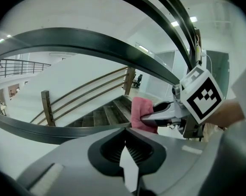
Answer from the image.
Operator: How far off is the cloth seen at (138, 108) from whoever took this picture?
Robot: Approximately 16.6 cm
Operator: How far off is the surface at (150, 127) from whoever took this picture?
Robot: Approximately 15.1 cm
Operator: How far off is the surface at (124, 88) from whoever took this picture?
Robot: Approximately 156.4 cm
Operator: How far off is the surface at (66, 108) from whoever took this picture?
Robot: Approximately 113.8 cm
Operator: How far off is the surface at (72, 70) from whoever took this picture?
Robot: Approximately 100.9 cm
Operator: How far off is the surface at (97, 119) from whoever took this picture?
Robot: Approximately 109.2 cm
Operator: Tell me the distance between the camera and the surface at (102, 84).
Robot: Approximately 132.7 cm
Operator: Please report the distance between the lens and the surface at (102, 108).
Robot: Approximately 137.1 cm
